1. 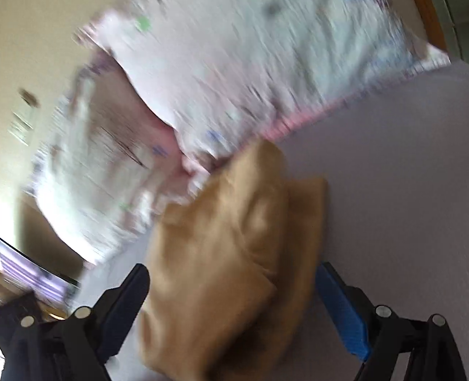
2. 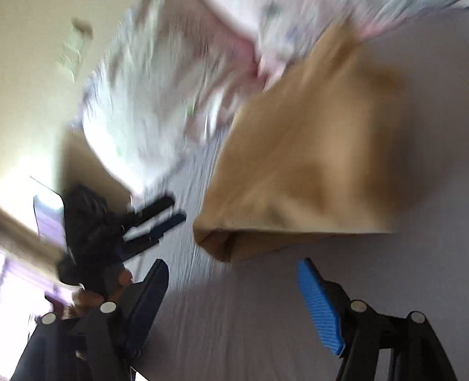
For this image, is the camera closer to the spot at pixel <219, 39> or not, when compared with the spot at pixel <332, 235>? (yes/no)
No
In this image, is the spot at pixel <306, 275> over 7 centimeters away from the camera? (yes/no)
Yes
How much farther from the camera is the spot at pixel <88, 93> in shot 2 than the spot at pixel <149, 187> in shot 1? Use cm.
7.1
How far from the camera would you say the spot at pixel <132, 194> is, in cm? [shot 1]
38.4
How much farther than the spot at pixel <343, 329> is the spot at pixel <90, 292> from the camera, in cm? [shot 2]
13.4
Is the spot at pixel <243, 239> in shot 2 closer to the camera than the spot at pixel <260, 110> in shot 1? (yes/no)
Yes
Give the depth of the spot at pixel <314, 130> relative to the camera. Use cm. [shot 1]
28.5
